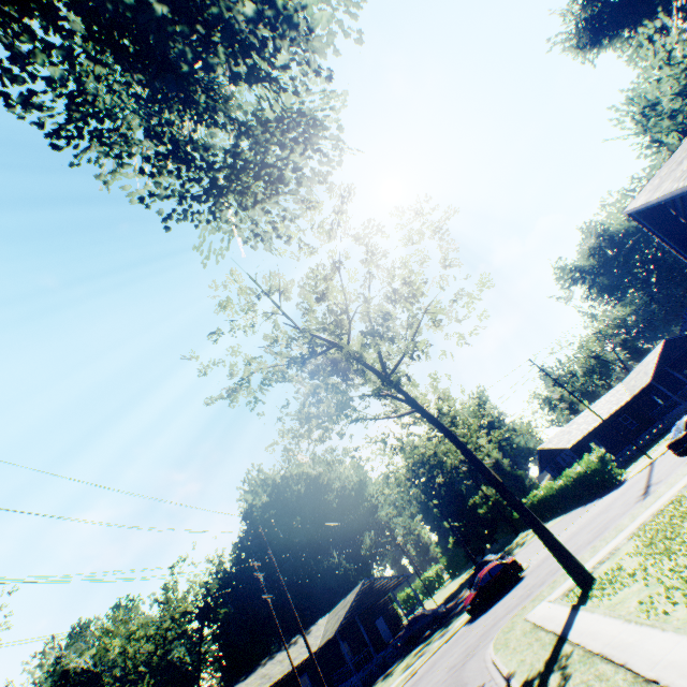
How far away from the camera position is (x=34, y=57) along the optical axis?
456 inches

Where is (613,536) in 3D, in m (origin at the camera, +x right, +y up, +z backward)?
(12.73, -9.09, -16.20)

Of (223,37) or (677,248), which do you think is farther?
(223,37)

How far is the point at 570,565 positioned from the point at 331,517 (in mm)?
51656

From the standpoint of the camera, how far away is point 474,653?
626 inches

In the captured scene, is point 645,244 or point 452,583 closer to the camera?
point 452,583

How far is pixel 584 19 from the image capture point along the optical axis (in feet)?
64.4

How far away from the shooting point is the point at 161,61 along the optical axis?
1354 centimetres

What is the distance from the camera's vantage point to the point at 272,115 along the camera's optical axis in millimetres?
18953

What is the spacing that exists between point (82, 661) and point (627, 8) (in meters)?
91.4

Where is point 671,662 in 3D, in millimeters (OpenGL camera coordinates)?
(6090, -5930, -6379)

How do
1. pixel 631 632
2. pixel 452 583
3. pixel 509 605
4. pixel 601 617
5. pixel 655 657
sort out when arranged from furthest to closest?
pixel 452 583 → pixel 509 605 → pixel 601 617 → pixel 631 632 → pixel 655 657

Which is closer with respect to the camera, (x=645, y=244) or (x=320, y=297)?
(x=320, y=297)

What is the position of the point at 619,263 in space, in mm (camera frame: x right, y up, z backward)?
(60402, 17475, -75062)

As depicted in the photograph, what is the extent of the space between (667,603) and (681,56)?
21914 millimetres

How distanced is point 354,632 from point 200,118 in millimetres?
46816

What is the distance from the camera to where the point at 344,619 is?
32.9 metres

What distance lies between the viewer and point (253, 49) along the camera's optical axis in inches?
434

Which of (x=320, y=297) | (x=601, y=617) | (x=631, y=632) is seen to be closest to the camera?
(x=631, y=632)

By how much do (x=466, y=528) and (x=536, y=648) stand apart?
51114 millimetres

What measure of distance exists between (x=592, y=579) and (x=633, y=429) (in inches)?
1398

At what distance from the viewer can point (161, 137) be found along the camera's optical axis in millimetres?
13344

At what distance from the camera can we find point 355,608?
3409cm
